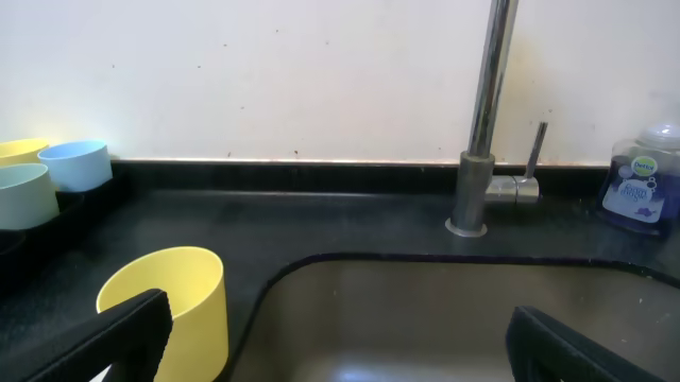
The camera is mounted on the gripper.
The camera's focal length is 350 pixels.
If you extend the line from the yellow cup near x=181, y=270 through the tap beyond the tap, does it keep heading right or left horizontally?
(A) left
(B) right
B
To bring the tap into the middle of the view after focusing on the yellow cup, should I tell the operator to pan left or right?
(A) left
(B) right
B
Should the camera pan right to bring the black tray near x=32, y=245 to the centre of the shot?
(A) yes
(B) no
B
